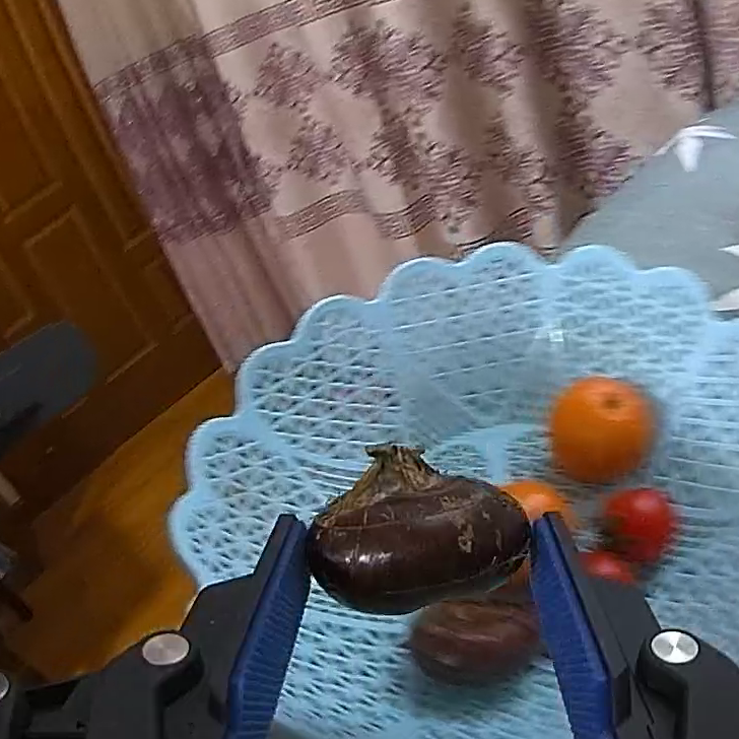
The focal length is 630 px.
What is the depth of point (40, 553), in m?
1.443
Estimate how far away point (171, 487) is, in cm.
148.9
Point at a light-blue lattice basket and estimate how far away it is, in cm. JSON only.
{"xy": [456, 361], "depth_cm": 28.0}
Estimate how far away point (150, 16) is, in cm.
109.8
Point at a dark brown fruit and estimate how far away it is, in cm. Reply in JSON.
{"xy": [416, 535], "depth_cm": 10.7}
